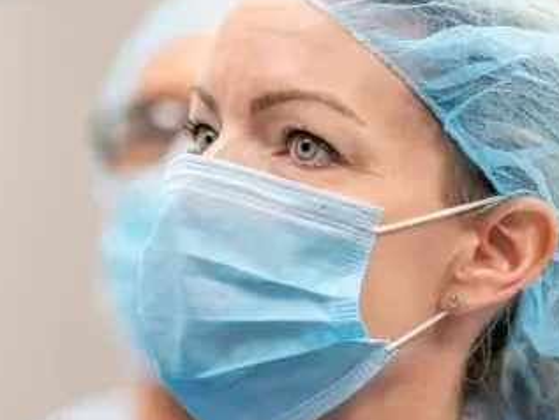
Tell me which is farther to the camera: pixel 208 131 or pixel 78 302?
pixel 78 302

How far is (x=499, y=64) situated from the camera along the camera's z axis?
1.26m

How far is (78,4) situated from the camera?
3694mm

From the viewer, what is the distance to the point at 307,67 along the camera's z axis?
1237 mm

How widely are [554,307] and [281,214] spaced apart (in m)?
0.23

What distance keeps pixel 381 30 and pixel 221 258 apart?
204 mm

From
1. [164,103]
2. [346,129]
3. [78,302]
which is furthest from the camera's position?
[78,302]

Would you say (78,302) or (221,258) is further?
(78,302)

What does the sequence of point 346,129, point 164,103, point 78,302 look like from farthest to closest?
point 78,302
point 164,103
point 346,129

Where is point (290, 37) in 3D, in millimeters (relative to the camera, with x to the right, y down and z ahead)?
(8, -124, 1250)

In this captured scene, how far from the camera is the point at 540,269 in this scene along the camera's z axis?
4.22 ft

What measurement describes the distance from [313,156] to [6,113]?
2472 mm

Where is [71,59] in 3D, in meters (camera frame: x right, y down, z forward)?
(-0.44, -0.32, 3.68)

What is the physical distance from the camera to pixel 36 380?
356 cm

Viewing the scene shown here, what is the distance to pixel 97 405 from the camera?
2.39 metres

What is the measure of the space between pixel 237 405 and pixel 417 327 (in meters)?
0.15

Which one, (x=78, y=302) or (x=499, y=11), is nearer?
(x=499, y=11)

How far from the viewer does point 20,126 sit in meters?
3.65

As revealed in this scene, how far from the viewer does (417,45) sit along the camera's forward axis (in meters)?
1.25

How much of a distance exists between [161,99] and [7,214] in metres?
1.54

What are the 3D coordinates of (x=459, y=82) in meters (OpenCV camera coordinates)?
(0.13, -0.09, 1.25)

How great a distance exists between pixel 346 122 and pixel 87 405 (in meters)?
1.27

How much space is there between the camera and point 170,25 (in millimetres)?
2188
